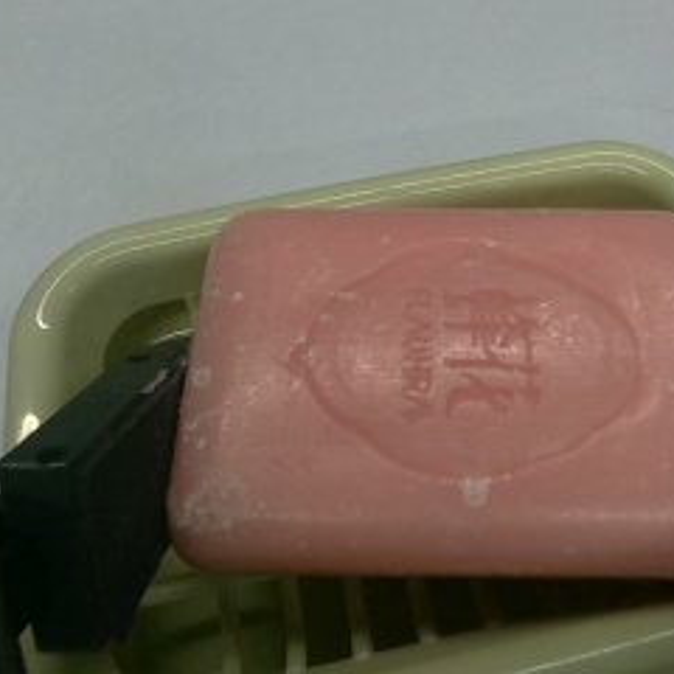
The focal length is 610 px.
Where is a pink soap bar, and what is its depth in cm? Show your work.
Pixel: (470, 408)
Opposite edges: (471, 212), (471, 574)
Apparent size = 574 - 212 = 362 px
Real size ~ 4.5 cm
Depth = focal length * real size / apparent size = 610 * 4.5 / 362 = 7.6 cm
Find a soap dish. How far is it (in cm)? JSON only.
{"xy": [110, 299], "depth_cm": 10.4}
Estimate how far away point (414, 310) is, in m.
0.08
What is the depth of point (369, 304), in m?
0.08
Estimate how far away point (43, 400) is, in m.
0.09
